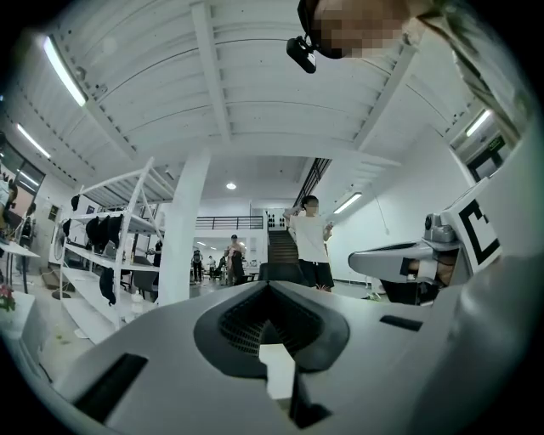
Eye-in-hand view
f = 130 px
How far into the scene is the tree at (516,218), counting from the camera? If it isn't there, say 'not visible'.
not visible
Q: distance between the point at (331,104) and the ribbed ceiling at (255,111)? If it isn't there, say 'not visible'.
Looks like 0.95 m.
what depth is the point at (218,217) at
4.31 m.
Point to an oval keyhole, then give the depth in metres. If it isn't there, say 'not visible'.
not visible
